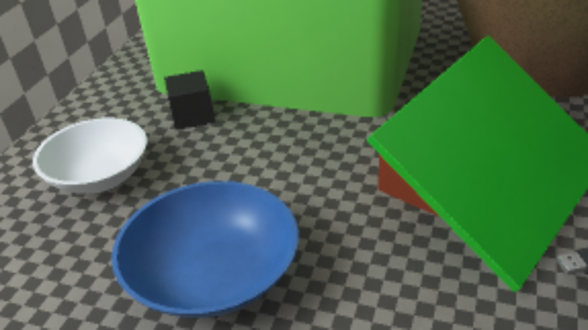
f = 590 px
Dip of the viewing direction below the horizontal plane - 37 degrees
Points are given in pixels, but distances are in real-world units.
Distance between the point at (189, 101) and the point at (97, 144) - 7.8 cm
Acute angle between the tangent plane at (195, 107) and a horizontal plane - 90 degrees
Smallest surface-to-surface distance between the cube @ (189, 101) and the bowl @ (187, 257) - 10.8 cm
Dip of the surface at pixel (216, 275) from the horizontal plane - 0 degrees
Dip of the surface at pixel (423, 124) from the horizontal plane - 32 degrees
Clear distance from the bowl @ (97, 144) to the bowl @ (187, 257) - 4.5 cm
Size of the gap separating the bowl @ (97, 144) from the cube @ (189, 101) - 3.3 cm
